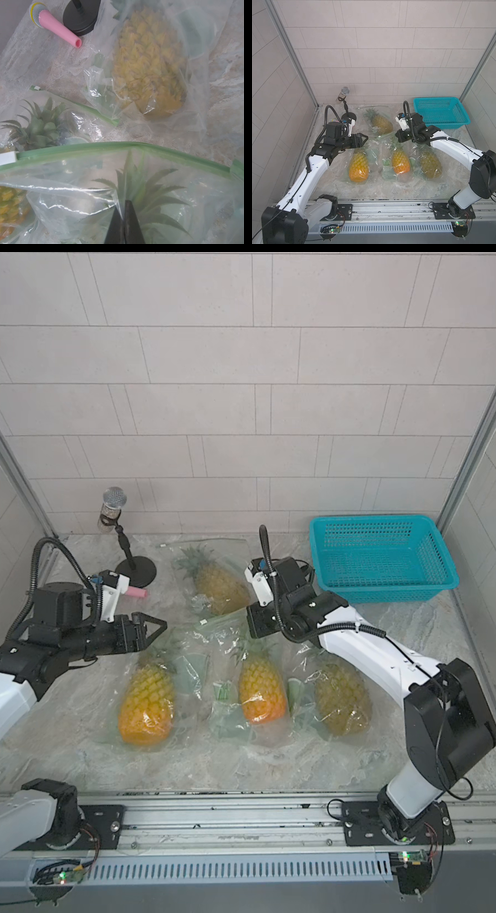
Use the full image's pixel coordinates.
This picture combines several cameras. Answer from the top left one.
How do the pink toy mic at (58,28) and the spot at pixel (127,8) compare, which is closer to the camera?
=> the spot at pixel (127,8)
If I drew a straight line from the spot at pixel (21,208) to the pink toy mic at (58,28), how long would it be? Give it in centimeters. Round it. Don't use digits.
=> thirty-seven centimetres
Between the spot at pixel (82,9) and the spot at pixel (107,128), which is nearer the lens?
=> the spot at pixel (107,128)
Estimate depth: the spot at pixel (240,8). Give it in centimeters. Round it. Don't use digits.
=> twenty-six centimetres
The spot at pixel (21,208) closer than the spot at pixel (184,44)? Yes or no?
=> no
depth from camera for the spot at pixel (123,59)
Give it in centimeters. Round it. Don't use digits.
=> nineteen centimetres
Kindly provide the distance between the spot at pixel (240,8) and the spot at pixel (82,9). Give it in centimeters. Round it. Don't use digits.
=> thirty-four centimetres
